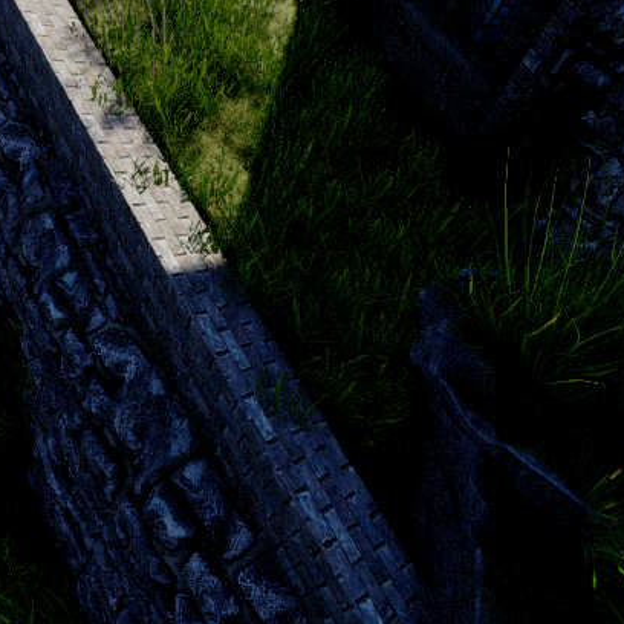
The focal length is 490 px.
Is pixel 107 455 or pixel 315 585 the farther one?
pixel 107 455

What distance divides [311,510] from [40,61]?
489 centimetres

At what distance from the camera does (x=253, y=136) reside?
17.8ft

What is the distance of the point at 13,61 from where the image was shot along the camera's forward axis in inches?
239

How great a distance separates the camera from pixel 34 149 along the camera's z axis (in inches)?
224

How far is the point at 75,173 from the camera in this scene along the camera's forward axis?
17.1 ft

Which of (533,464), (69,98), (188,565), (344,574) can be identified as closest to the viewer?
(533,464)

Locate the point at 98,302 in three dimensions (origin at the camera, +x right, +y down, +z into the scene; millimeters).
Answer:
(-1936, -68, 4845)

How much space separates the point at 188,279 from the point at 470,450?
244 centimetres

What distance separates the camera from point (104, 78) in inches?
201

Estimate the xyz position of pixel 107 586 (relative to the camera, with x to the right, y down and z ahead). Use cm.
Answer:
(-196, 269, 489)

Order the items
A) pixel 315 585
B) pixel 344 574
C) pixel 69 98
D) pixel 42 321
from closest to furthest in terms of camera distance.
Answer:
1. pixel 344 574
2. pixel 315 585
3. pixel 69 98
4. pixel 42 321

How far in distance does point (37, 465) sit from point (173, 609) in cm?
320

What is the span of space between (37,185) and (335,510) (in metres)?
4.52

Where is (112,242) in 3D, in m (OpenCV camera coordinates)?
(-1.80, -0.62, 4.84)

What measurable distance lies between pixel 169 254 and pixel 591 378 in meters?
3.13

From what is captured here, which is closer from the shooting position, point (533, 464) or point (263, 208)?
point (533, 464)

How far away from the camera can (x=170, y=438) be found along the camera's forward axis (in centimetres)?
418

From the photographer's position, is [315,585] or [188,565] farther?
[188,565]

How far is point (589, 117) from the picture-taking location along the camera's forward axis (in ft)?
15.7

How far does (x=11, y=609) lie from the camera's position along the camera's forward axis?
5452 mm

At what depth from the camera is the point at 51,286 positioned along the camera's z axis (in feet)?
16.4

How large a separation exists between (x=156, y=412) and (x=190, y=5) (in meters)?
4.82
